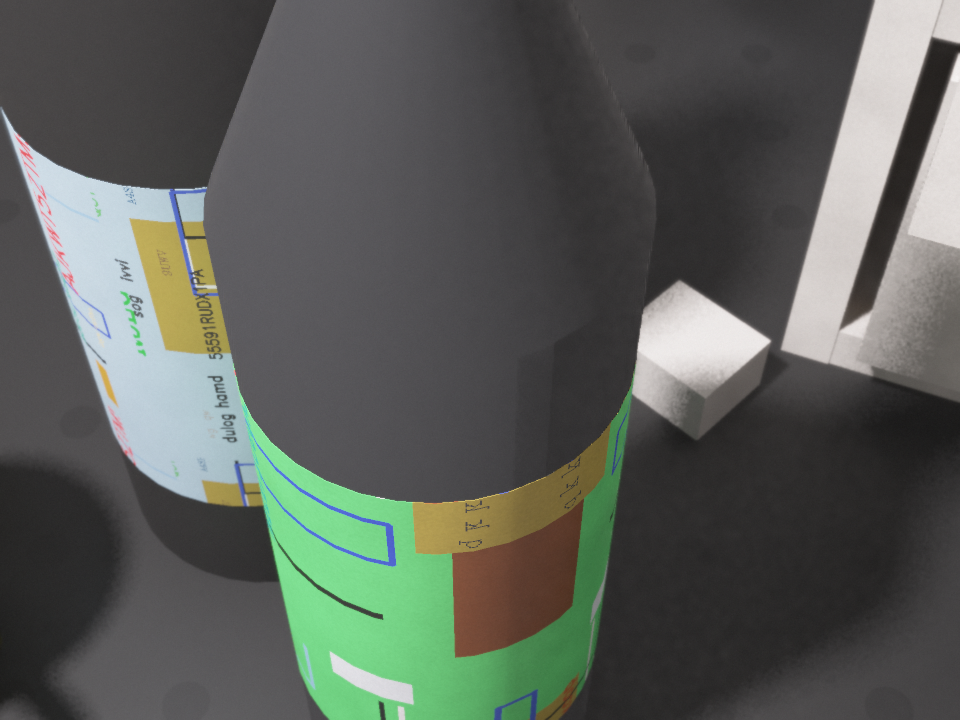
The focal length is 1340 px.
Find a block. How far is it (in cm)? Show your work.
Pixel: (695, 360)
Endpoints: (655, 410), (725, 312)
Apparent size = √((725 - 655)² + (410 - 312)²) = 120 px
Physical size ≈ 3.8 cm
Distance = focal length × physical size / apparent size = 1340 × 3.8 / 120 = 42.4 cm
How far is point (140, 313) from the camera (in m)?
0.303
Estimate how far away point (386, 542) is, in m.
0.240
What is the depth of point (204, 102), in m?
0.255
